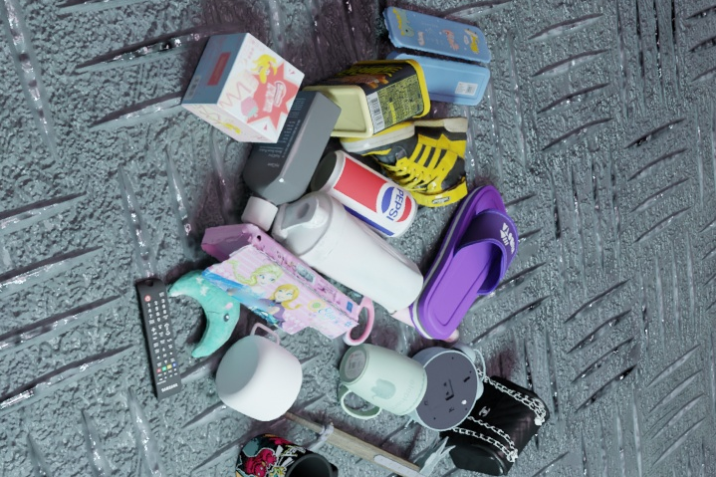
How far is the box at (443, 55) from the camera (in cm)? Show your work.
Opposite edges: (386, 57), (490, 57)
Real size across the line of sight ≈ 14.7 cm
Apparent size = 490 - 386 = 104 px
Focal length ≈ 910 px
Distance = focal length · real size / apparent size = 910 · 14.7 / 104 = 128.6 cm
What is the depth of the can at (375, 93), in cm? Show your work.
Opposite edges: (331, 133), (429, 96)
Real size across the line of sight ≈ 13.3 cm
Apparent size = √((429 - 331)² + (133 - 96)²) = 105 px
Distance = focal length · real size / apparent size = 910 · 13.3 / 105 = 115.3 cm
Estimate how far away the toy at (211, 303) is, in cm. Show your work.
Opposite edges: (188, 272), (218, 349)
Real size across the line of sight ≈ 9.9 cm
Apparent size = √((218 - 188)² + (349 - 272)²) = 83 px
Distance = focal length · real size / apparent size = 910 · 9.9 / 83 = 108.5 cm
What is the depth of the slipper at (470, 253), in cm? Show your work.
Opposite edges: (497, 188), (423, 336)
Real size across the line of sight ≈ 24.5 cm
Apparent size = √((497 - 423)² + (336 - 188)²) = 165 px
Distance = focal length · real size / apparent size = 910 · 24.5 / 165 = 135.1 cm
